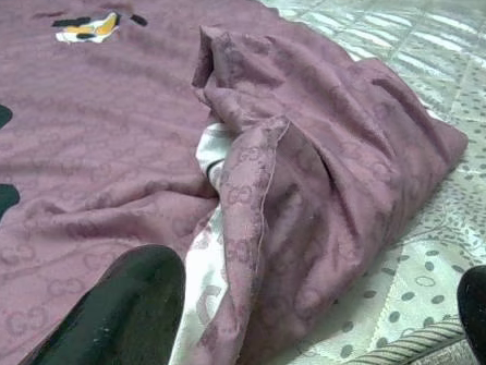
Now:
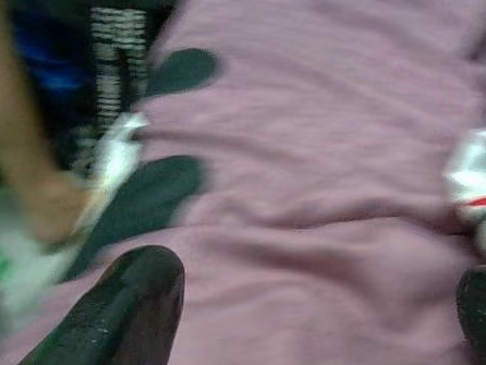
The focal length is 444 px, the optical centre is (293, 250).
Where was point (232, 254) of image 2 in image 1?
[49, 236]
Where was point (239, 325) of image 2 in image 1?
[63, 271]
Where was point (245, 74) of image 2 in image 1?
[34, 118]
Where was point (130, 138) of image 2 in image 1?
out of view
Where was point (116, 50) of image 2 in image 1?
out of view
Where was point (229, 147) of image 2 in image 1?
[31, 172]
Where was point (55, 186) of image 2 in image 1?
out of view
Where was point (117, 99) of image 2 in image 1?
out of view
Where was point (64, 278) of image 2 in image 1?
out of view
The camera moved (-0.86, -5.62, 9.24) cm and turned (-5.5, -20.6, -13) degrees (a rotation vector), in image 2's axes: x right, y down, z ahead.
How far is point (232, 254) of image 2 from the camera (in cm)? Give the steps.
Match in image 1: (49, 236)
Lens distortion: small
With the camera's turn undone = (49, 236) rotated by (5.5, 20.6, 13) degrees = (239, 165)
Shift in y = 165 - 254 = -89 px
Pixels from centre = 165 - 250 = -85 px
Depth = (focal length * move down - pixels from centre * move ahead) / shift = (444 * (-5.62) - (-85) * 9.24) / (-89) = (-2495.28 - (-785.4)) / (-89) = -1709.88 / (-89) = 19.2 cm
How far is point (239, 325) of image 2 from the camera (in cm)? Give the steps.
Match in image 1: (63, 271)
Lens distortion: small
With the camera's turn undone = (63, 271) rotated by (5.5, 20.6, 13) degrees = (244, 198)
Shift in y = 198 - 325 = -127 px
Pixels from centre = 198 - 250 = -52 px
Depth = (focal length * move down - pixels from centre * move ahead) / shift = (444 * (-5.62) - (-52) * 9.24) / (-127) = (-2495.28 - (-480.48)) / (-127) = -2014.8 / (-127) = 15.9 cm
